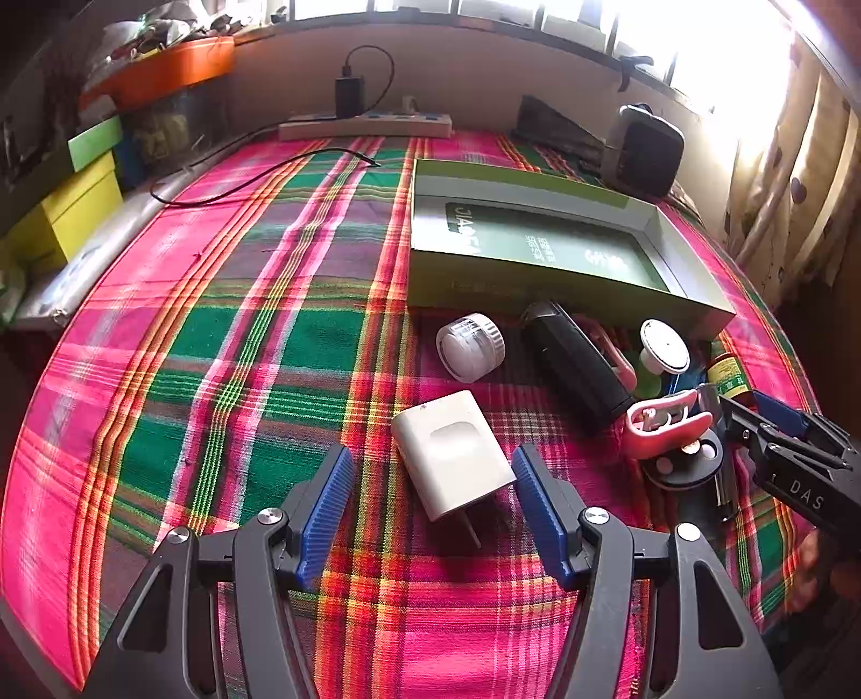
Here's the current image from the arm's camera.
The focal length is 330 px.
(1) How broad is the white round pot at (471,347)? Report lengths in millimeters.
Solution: 28
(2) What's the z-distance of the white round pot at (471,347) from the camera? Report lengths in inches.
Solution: 5.3
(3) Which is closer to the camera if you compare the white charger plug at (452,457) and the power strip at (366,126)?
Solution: white charger plug
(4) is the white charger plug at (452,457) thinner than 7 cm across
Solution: Yep.
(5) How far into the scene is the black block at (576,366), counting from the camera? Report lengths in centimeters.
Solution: 13.3
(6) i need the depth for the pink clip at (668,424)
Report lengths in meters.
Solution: 0.121
